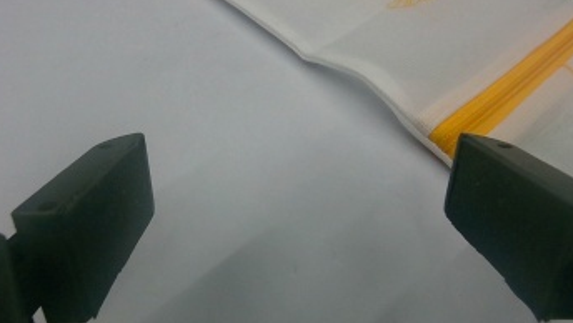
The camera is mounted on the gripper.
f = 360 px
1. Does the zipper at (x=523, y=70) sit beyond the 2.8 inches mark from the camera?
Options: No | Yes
Yes
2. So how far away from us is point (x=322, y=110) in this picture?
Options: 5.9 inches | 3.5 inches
5.9 inches
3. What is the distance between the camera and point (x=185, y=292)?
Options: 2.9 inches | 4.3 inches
4.3 inches
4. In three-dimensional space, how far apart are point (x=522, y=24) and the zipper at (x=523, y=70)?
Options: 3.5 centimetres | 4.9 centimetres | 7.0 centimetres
3.5 centimetres
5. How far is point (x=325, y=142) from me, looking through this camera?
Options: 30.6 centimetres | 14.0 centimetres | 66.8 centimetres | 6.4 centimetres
14.0 centimetres
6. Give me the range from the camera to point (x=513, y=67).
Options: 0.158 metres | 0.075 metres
0.158 metres
